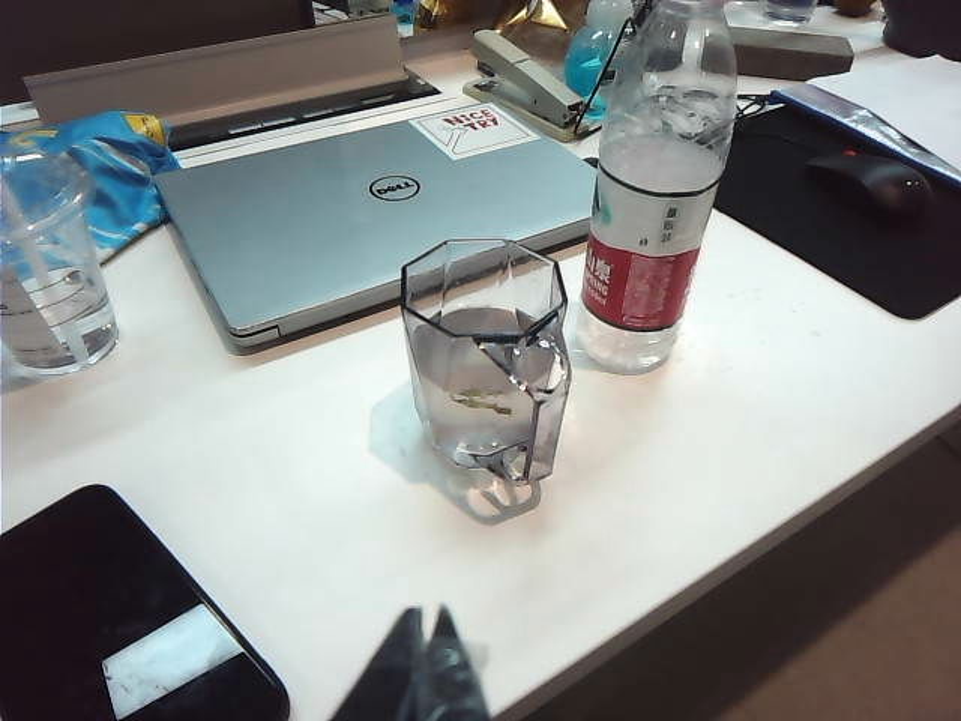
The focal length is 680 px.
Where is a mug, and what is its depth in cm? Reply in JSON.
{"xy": [484, 362], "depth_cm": 29.6}
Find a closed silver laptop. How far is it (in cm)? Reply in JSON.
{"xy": [347, 226], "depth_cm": 50.0}
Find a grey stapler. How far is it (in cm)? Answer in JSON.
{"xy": [526, 83], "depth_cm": 67.2}
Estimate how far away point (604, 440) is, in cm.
38.4
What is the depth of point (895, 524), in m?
1.229
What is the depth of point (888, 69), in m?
0.774
